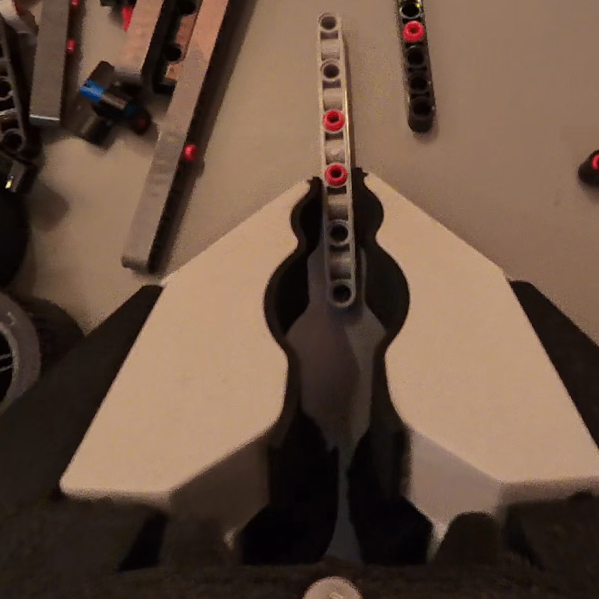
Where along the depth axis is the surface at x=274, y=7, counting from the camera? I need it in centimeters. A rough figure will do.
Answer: I'd say 16 centimeters.
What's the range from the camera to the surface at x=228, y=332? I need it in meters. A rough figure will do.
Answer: That's 0.09 meters.
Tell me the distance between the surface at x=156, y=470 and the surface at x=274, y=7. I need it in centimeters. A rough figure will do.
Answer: roughly 15 centimeters
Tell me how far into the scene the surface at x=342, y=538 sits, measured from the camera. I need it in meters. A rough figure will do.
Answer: It's roughly 0.14 meters from the lens.
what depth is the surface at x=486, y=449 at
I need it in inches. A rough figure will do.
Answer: That's 3 inches.
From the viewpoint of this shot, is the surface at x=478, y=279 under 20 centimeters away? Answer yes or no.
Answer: Yes.
